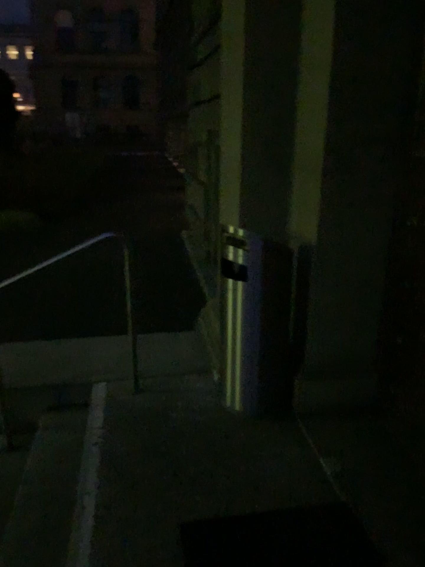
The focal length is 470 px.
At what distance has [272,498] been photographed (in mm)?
2010

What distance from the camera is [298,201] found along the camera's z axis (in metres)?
2.56

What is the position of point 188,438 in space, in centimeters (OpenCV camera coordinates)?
(-12, 81, 240)

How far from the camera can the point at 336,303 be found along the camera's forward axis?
2502 millimetres

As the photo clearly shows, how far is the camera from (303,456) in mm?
2264

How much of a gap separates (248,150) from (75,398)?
1.81 m

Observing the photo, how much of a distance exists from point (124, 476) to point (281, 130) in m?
1.95

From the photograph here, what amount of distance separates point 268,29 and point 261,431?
6.87 ft

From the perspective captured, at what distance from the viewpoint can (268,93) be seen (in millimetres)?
2568

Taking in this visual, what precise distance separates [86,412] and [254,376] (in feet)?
3.47

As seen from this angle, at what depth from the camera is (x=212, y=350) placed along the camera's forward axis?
3.15 m

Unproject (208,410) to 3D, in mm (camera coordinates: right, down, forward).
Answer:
(-19, 734, 2635)

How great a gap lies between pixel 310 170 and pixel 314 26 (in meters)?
0.64

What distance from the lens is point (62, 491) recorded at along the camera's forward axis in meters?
2.26

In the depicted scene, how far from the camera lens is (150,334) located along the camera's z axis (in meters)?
3.57

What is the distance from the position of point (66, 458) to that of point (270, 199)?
179 cm

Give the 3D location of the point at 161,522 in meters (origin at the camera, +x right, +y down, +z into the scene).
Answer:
(-0.20, 0.98, 1.89)

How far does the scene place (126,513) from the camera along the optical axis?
194 cm
